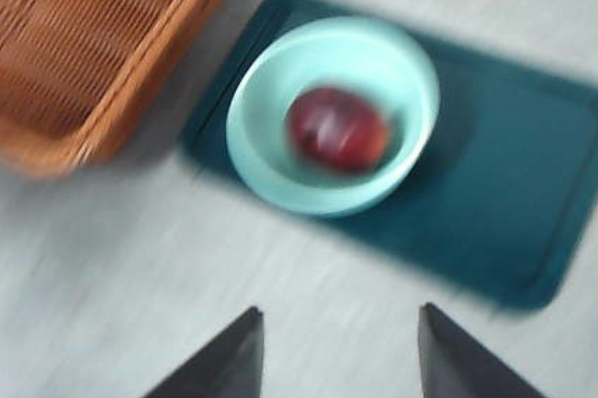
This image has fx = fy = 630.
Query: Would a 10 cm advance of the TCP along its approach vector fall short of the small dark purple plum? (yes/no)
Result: yes
